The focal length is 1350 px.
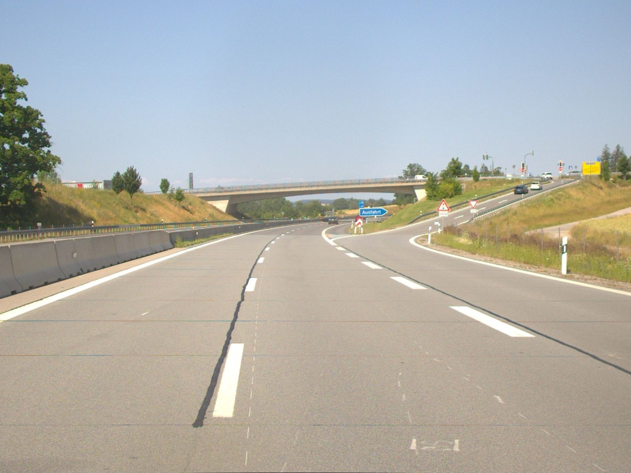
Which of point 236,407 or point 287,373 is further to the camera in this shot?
point 287,373

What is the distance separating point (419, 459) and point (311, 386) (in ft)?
11.8

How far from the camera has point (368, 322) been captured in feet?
63.5

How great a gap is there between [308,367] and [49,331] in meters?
5.26

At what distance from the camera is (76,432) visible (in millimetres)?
9558

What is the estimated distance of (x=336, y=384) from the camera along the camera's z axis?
483 inches

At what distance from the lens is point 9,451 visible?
28.7 feet

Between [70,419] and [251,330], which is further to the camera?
[251,330]

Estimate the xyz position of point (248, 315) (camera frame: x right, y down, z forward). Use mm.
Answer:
(-1027, 1207, 20667)

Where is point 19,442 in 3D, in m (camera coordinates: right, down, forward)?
(-1.99, 1.37, 9.06)

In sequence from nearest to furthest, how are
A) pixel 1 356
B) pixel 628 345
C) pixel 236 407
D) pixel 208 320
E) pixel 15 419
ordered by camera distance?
pixel 15 419 → pixel 236 407 → pixel 1 356 → pixel 628 345 → pixel 208 320

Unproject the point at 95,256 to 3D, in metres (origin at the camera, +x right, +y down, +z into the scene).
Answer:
(-6.39, 0.56, 39.08)

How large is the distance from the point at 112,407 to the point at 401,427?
7.83 feet

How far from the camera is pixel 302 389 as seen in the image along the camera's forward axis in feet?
39.2

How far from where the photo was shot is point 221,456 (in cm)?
862

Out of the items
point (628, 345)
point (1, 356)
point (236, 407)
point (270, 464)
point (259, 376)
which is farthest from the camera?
point (628, 345)

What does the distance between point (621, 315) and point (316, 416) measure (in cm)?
1192

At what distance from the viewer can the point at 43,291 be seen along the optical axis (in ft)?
89.6

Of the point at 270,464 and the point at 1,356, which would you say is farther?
the point at 1,356

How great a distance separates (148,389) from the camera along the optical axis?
469 inches

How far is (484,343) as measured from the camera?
1653 cm

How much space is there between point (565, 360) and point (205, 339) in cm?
455

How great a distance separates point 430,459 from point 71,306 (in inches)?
582
